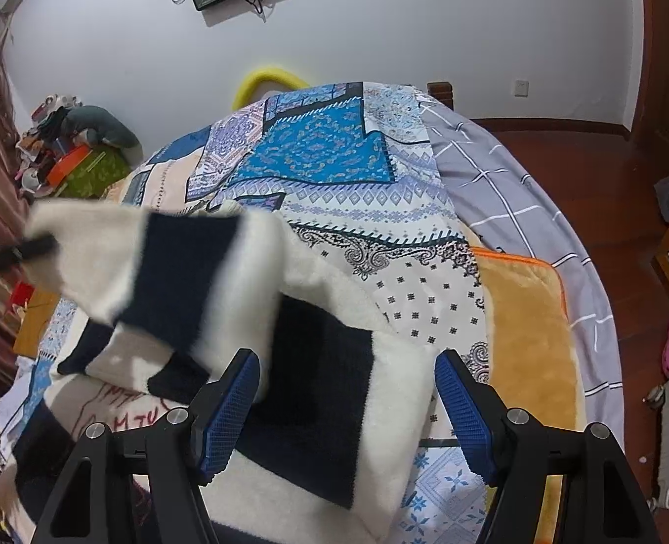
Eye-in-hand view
Roughly how far is the point at 550,150 from the point at 415,251 in the actual scene (centimeters)?
approx. 144.0 cm
Roughly how far is the point at 473,333 from the point at 564,66 in the actual scene (centimeters)?
approx. 173.5 cm
Roughly how far is the point at 487,100 from the point at 130,113 in the actual scene (centimeters)?
approx. 194.3 cm
Is distance camera to the point at 550,150 smaller than 50 cm? Answer yes or no.
no
Could you figure out which of the point at 130,113 and the point at 487,294 is farther away?
the point at 130,113
camera to the point at 415,251 distance pls
In centimeters, please.
approx. 32.3 cm
How much farther into the scene does the point at 564,66 lie than the point at 473,333 (centimeters)?
approx. 72.1 cm
How far away does the point at 487,100 sit from the point where this was shot (centimeters)?
approx. 125.3 cm
